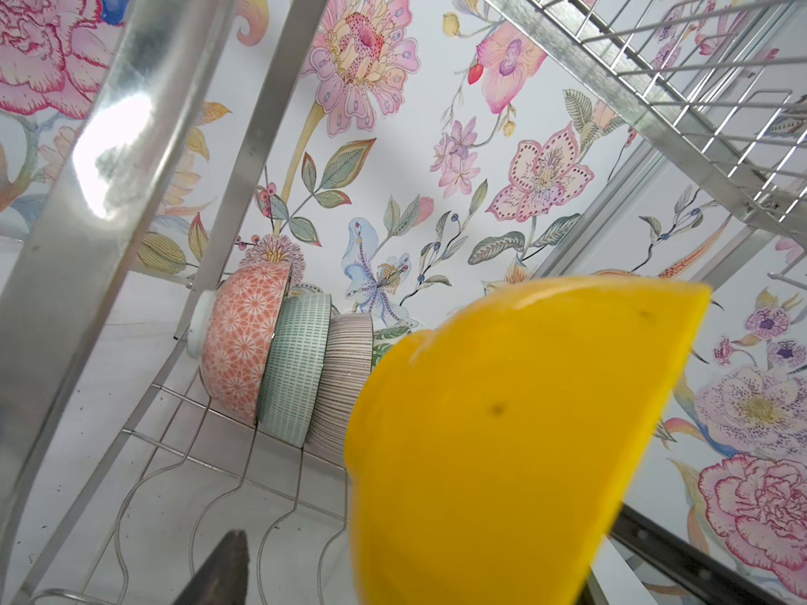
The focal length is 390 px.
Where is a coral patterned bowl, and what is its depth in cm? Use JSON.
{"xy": [251, 295], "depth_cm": 24.7}
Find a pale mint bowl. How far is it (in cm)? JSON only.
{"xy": [293, 369], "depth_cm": 25.1}
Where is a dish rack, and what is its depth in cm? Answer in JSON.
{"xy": [94, 221], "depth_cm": 9.2}
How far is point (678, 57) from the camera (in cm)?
53.7
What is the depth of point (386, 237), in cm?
57.8
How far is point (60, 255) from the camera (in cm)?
9.1
